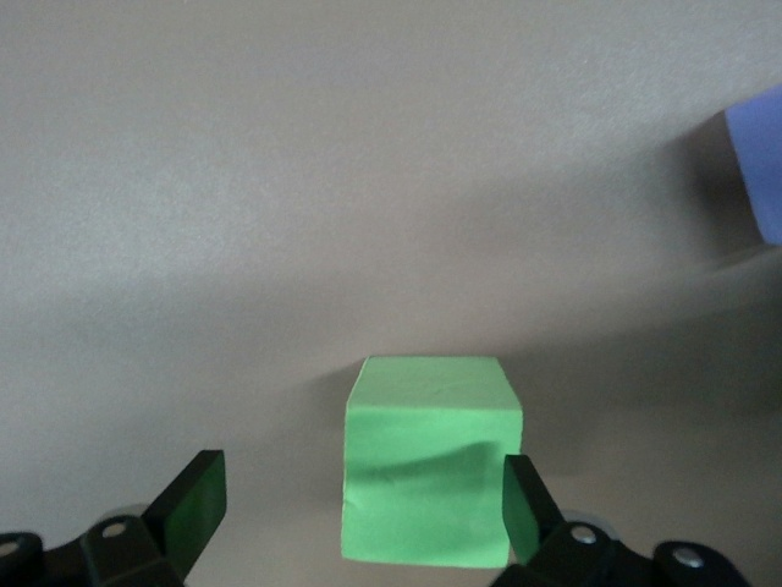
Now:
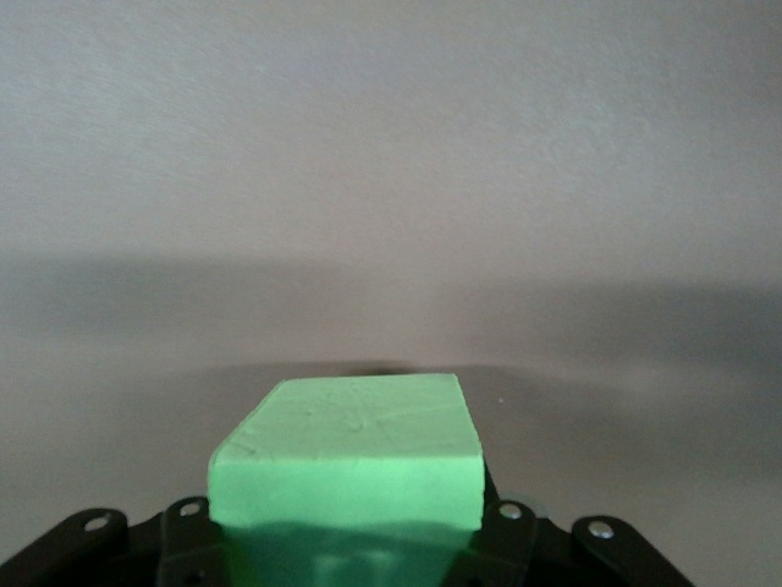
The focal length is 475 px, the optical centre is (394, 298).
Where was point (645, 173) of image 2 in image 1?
out of view
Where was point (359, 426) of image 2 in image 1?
moved
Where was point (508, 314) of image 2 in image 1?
out of view
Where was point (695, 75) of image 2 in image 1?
out of view
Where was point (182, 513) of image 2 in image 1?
on the gripper
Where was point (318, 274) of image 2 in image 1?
out of view
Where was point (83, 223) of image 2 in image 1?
out of view
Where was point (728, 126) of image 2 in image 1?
out of view
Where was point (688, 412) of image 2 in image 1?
out of view
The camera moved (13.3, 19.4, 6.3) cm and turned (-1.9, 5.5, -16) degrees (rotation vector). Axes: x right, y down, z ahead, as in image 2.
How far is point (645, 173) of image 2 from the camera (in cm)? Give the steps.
In image 1: out of view, so can't triangulate
Depth ≈ 17.5 cm
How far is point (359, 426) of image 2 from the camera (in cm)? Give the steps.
In image 1: it moved, so can't triangulate
Depth ≈ 11.8 cm
